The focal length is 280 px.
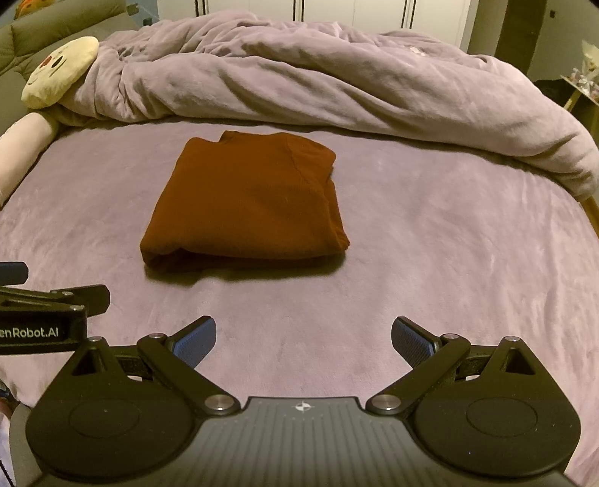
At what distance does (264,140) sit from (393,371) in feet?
1.200

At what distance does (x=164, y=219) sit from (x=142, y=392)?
27.7 centimetres

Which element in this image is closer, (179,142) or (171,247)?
(171,247)

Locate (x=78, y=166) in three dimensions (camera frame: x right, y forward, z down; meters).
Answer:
(-0.486, 0.462, -0.174)

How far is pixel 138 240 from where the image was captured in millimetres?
338

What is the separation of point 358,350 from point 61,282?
0.393 meters

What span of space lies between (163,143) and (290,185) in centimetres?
34.0

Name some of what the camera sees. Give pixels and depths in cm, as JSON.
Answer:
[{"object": "rumpled duvet", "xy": [337, 75], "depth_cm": 46.4}, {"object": "rust-brown sweater", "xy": [246, 205], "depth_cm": 30.1}, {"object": "lilac bedsheet", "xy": [431, 262], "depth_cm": 31.7}]

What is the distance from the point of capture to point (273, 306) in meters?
0.281

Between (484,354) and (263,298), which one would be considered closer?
(484,354)

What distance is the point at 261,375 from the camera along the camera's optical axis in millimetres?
234

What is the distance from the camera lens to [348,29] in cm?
81.2

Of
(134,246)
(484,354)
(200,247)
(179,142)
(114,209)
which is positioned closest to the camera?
(484,354)

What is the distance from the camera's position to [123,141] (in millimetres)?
506

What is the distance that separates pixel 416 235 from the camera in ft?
1.136

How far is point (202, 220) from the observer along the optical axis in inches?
11.11

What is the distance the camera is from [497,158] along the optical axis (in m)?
0.471

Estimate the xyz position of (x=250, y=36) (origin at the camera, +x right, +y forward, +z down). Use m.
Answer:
(-0.115, 0.518, -0.481)
